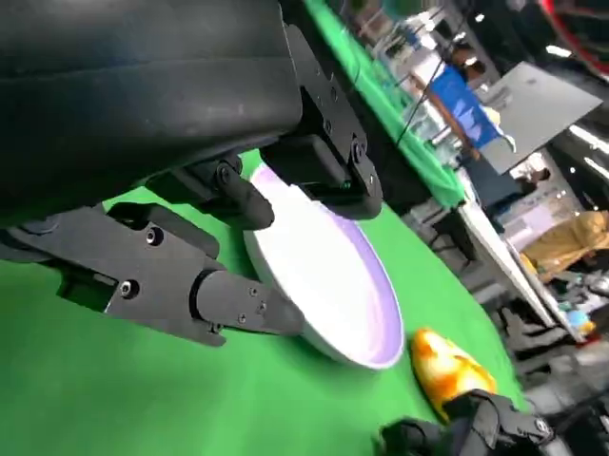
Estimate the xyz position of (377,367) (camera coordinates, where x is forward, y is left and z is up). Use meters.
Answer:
(0.270, -0.049, -0.100)

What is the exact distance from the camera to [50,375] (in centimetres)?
13.9

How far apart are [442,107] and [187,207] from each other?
96.1cm

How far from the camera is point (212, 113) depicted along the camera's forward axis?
0.232 ft

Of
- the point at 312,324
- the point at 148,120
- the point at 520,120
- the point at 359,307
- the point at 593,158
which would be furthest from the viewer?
the point at 593,158

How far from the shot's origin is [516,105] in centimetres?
140.4

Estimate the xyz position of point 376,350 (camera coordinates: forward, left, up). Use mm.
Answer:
(316, -56, -102)

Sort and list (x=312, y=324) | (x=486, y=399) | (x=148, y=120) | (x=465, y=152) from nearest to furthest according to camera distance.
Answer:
(x=148, y=120)
(x=486, y=399)
(x=312, y=324)
(x=465, y=152)

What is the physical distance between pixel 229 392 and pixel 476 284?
4.271 ft

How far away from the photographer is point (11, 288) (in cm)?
14.7

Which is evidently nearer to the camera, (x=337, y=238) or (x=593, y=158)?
(x=337, y=238)

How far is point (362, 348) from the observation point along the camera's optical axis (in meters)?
0.309

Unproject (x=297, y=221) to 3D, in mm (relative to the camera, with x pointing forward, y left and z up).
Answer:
(360, 12, 7)

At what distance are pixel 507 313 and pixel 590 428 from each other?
1656 millimetres

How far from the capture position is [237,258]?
0.265m

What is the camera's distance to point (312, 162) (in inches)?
4.98

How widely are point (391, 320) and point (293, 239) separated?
12.3 centimetres

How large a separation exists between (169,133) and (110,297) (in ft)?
0.139

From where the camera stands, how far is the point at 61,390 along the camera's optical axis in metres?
0.139

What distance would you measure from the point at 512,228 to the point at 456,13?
3546 mm

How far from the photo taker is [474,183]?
1729 millimetres

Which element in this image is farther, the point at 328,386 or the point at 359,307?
the point at 359,307

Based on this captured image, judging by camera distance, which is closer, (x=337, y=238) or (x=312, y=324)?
(x=312, y=324)
